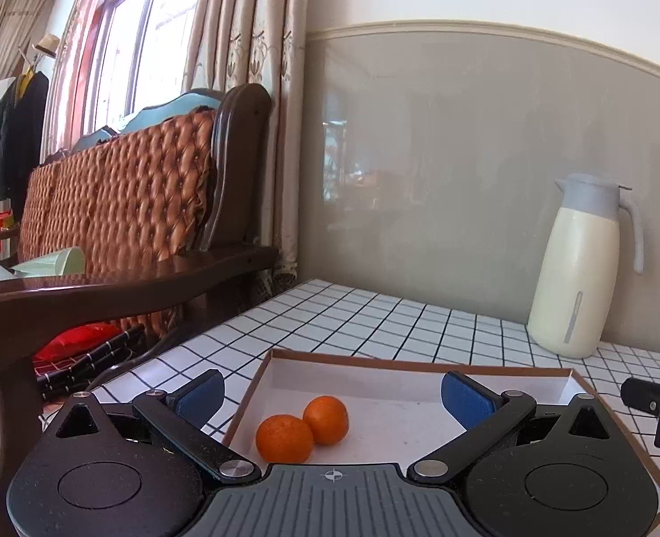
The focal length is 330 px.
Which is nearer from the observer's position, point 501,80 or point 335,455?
point 335,455

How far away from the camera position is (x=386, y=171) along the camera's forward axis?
62.5 centimetres

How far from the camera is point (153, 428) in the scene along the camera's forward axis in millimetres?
70

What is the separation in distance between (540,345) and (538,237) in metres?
0.199

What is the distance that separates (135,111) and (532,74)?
4.621 ft

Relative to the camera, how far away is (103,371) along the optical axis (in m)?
0.464

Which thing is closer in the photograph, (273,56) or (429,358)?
(429,358)

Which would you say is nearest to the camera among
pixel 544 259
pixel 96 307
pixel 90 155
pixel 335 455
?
pixel 335 455

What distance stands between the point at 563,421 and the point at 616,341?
0.635 meters

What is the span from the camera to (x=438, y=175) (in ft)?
1.904

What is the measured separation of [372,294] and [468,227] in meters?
0.221

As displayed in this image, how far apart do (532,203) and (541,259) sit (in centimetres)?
10.3

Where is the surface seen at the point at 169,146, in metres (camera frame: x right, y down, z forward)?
(-0.339, -0.265, 0.617)

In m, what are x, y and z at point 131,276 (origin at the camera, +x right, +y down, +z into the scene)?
(-0.274, 0.006, 0.401)

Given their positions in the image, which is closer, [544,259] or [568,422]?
[568,422]

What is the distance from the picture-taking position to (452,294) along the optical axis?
0.604m

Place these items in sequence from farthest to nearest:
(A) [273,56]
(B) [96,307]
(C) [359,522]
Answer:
(A) [273,56] → (B) [96,307] → (C) [359,522]

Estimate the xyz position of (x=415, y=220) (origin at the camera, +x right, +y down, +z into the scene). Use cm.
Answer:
(16.3, -9.2, 61.6)

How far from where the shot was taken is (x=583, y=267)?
0.369m

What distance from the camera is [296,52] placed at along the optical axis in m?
0.597

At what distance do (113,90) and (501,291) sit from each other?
202.9 cm

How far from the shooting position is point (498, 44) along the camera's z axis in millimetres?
466

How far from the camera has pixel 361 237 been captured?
672 mm
